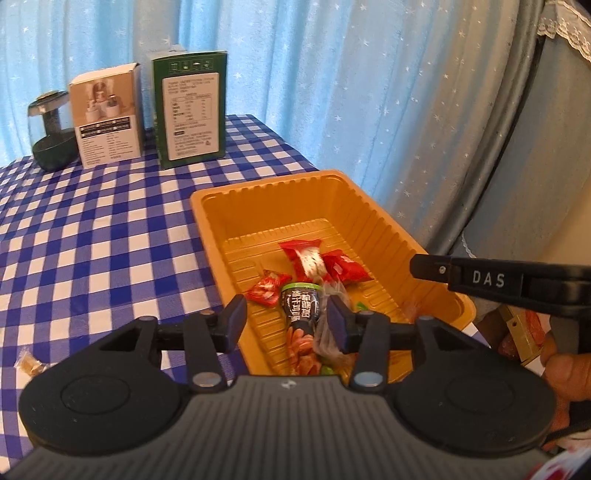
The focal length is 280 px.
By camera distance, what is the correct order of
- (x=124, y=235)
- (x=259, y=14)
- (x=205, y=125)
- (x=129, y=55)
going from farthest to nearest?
(x=129, y=55)
(x=259, y=14)
(x=205, y=125)
(x=124, y=235)

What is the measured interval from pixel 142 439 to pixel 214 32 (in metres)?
0.802

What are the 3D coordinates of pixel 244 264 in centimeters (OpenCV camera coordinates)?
(-5.1, 3.7, 32.2)

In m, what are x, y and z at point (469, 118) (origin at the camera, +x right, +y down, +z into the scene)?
(0.700, -0.442, 0.827)

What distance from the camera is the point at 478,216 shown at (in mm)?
1009

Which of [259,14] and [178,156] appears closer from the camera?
[178,156]

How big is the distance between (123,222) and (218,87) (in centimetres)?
26.9

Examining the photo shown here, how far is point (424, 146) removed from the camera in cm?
98.9

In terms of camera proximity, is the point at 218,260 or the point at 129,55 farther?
the point at 129,55

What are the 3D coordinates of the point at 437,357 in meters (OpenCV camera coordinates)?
(0.042, 0.035, 0.063)

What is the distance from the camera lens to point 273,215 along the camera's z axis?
0.365m

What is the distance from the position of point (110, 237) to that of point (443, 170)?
3.791 feet

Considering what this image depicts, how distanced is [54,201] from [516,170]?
137.2 cm

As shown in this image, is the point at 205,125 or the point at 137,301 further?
the point at 205,125

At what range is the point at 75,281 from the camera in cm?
26.1

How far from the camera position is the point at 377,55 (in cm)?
67.0

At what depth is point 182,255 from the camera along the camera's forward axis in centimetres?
32.2

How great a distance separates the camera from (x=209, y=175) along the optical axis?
0.455 m

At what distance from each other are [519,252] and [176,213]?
1167mm

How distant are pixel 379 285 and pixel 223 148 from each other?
0.367 metres

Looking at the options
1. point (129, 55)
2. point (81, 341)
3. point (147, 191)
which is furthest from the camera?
point (129, 55)

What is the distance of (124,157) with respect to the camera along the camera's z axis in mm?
474

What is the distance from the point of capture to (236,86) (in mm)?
674
